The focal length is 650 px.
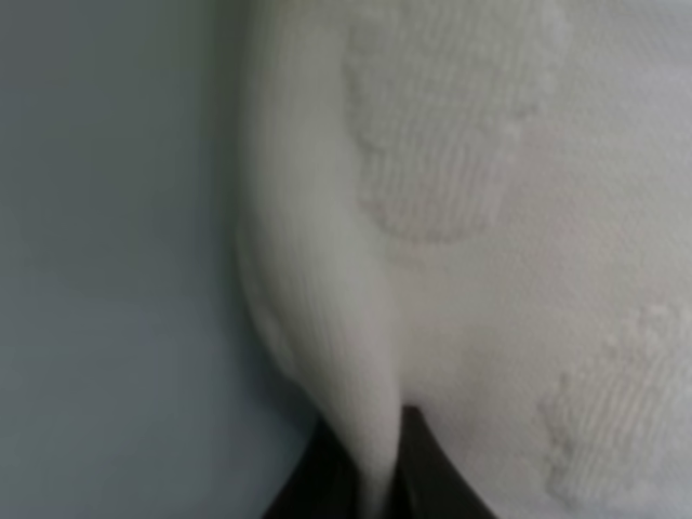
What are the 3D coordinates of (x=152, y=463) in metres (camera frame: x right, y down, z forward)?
(-0.033, 0.035, 0.114)

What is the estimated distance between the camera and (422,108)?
0.095m

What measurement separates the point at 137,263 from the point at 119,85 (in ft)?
0.088

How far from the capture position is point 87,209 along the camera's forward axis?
0.326 feet

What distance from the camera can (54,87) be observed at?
9.3 cm

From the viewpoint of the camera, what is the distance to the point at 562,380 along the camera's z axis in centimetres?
10.9

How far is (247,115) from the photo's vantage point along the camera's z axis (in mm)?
94

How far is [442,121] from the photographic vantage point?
0.313 ft

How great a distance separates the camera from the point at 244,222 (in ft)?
0.323

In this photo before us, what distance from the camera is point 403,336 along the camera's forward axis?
0.105 metres

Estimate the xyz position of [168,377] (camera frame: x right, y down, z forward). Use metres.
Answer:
(-0.029, 0.019, 0.109)

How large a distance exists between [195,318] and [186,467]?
28 millimetres

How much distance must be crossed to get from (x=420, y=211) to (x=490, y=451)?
4.4cm

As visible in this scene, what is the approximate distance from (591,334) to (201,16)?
0.077 meters

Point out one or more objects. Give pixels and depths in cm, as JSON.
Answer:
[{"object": "white towel", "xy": [324, 324], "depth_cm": 9.7}]
